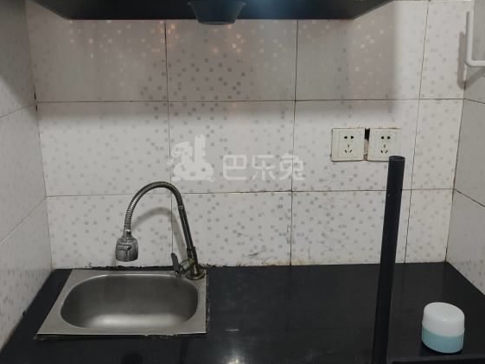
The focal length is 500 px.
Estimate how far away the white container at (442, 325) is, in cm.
105.1
